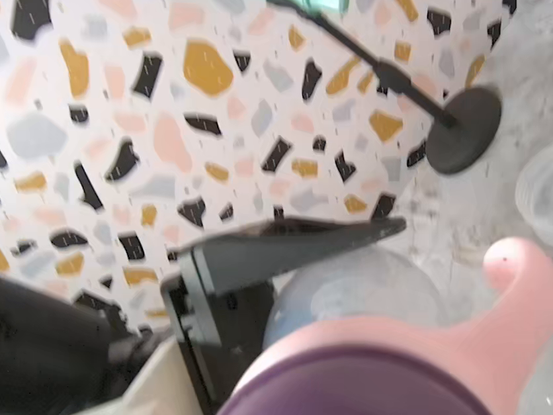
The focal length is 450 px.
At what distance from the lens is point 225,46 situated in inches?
23.83

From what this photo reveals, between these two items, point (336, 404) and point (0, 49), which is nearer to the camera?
point (336, 404)

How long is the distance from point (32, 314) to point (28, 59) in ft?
1.48

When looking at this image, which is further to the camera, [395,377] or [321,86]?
[321,86]

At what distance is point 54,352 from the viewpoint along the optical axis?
0.21m

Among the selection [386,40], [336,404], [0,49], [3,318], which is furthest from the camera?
[386,40]

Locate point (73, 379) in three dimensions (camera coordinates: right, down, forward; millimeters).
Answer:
(-89, 73, 213)

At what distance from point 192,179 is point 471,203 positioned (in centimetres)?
37.9

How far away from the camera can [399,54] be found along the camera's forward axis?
2.094 feet

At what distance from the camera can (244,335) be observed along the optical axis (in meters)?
0.19

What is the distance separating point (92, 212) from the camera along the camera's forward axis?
2.134ft

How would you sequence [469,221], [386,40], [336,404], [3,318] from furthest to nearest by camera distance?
[386,40]
[469,221]
[3,318]
[336,404]

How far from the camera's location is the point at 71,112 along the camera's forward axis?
60.7cm

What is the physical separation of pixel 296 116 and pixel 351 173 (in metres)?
0.12

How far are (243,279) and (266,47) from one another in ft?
1.60

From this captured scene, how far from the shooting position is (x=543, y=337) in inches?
4.09

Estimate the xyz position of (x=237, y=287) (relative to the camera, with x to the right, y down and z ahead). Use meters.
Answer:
(-0.014, 0.030, 0.178)

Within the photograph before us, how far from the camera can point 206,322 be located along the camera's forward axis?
0.604 feet

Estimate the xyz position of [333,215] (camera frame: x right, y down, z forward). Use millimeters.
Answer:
(96, 13, 710)

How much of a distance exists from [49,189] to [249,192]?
25.0cm

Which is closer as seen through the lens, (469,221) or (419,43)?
(469,221)

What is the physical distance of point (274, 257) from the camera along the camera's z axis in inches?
6.97

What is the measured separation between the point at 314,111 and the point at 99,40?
0.883 feet
